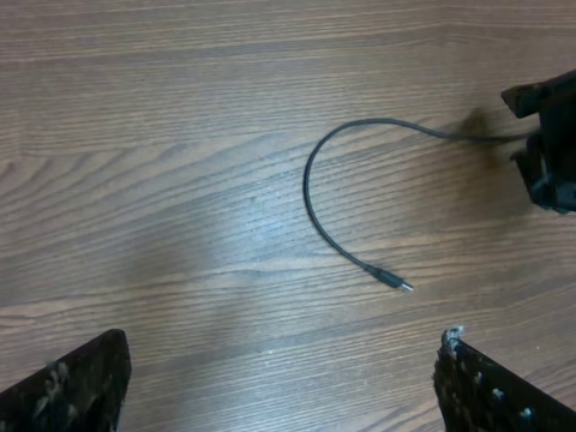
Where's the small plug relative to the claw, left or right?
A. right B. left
A
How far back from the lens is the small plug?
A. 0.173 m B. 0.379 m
B
